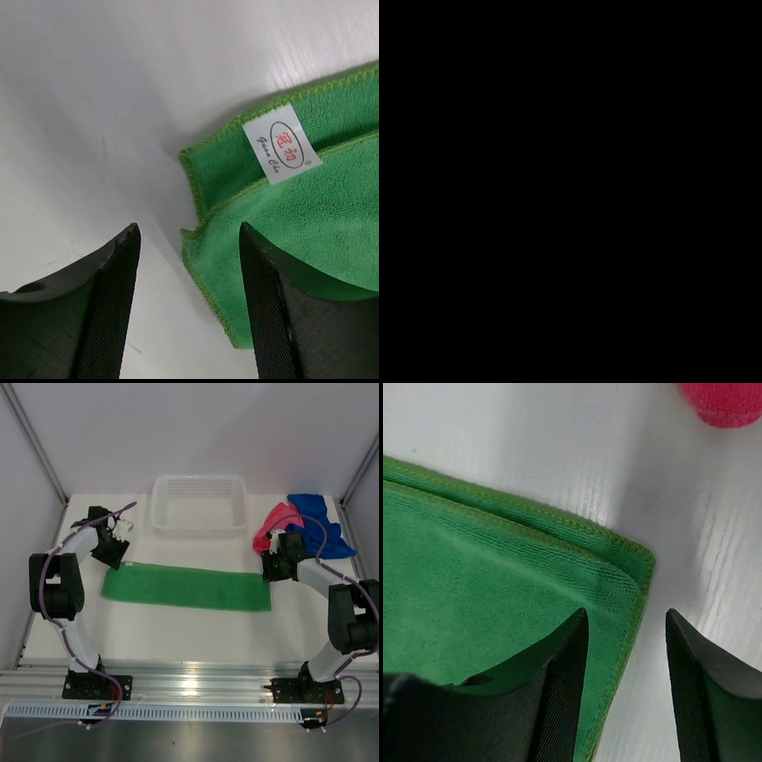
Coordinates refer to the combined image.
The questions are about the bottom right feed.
How far would the fingers have to move in a straight line to touch the pink towel @ (742,388), in cm?
That's about 10.3 cm.
